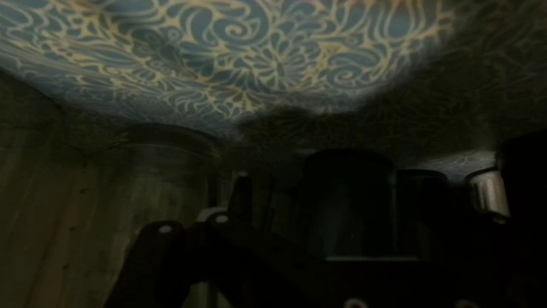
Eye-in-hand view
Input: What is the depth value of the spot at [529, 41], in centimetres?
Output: ~9.1 centimetres
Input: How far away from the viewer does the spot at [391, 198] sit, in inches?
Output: ~7.7 inches
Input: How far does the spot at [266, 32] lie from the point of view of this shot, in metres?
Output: ~0.091 metres
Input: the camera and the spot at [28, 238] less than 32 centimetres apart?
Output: yes
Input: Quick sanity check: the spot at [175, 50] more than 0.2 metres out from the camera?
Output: no
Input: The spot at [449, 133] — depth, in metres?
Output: ~0.156 metres
